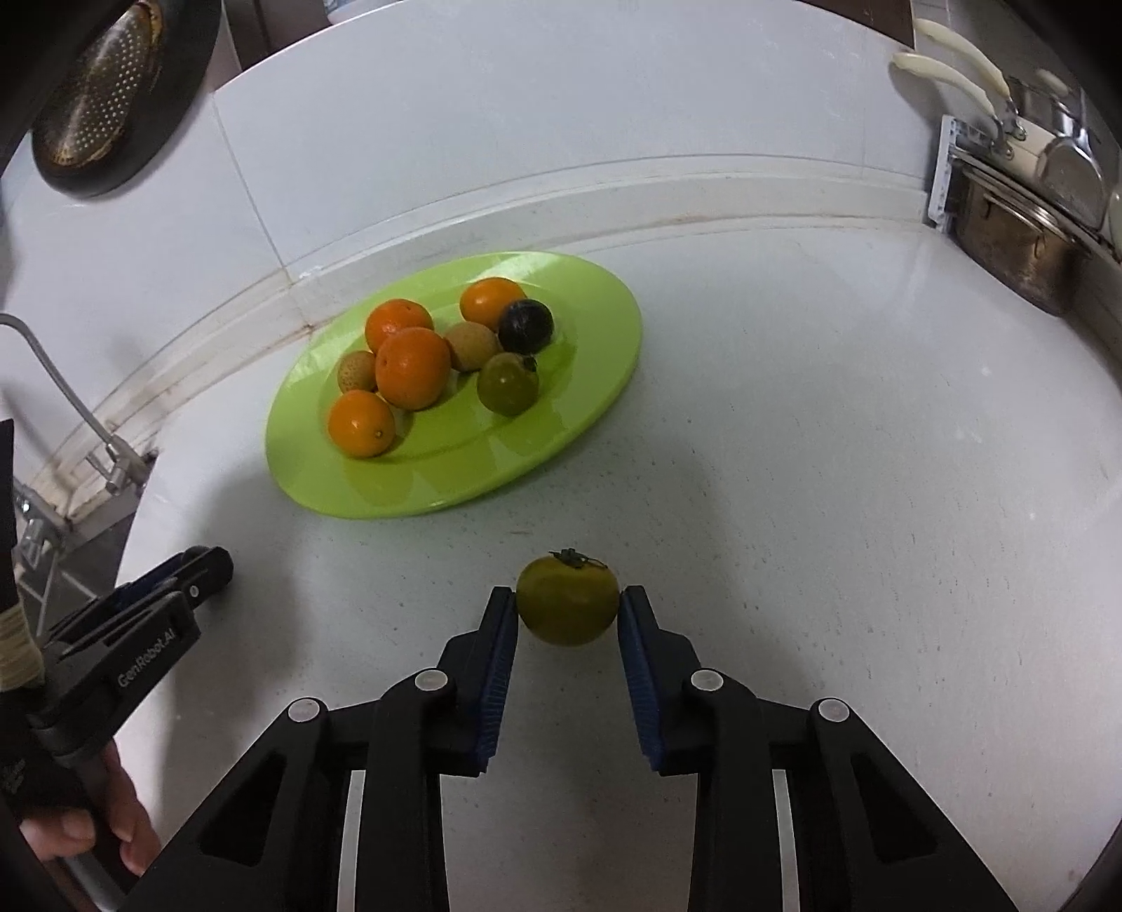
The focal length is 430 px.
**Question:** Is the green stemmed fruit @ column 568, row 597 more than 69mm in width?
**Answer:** No

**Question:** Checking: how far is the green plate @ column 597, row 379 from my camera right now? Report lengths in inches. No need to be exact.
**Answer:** Approx. 7in

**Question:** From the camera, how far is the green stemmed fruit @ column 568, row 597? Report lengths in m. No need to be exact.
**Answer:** Approx. 0.11m

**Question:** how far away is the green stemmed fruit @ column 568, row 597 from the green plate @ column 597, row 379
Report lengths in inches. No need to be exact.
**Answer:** Approx. 4in

